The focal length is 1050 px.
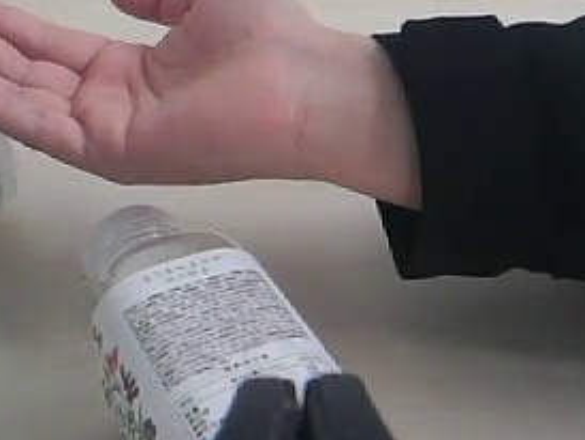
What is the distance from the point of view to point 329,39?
35.5 centimetres

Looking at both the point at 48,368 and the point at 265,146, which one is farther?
the point at 48,368

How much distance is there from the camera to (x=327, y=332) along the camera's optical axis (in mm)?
415

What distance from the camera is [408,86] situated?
1.110 feet

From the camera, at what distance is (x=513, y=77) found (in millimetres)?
336

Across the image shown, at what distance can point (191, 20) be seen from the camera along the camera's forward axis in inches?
14.38

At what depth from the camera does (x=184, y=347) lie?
0.312 m

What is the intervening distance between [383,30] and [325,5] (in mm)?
49

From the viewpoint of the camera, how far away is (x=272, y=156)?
0.348 meters

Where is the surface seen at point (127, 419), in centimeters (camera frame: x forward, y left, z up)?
(32.1, 5.0, -6.0)

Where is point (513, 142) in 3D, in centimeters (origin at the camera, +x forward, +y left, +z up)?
(33.3, -7.0, 2.5)

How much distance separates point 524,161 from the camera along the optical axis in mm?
333

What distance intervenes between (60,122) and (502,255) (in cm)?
15.6

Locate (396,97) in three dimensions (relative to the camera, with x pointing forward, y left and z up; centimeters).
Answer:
(34.3, -3.4, 4.0)

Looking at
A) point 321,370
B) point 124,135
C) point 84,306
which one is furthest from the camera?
point 84,306

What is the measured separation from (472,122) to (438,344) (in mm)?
109

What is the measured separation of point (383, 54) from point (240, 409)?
25.7 centimetres

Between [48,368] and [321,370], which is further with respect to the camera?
[48,368]

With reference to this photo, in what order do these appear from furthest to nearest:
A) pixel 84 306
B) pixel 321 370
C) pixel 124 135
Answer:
pixel 84 306 > pixel 124 135 > pixel 321 370

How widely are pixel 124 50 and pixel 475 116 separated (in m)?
0.133

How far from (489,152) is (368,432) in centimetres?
24.1

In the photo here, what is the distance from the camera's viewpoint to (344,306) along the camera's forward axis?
42.7cm

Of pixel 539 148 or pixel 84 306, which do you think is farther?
pixel 84 306
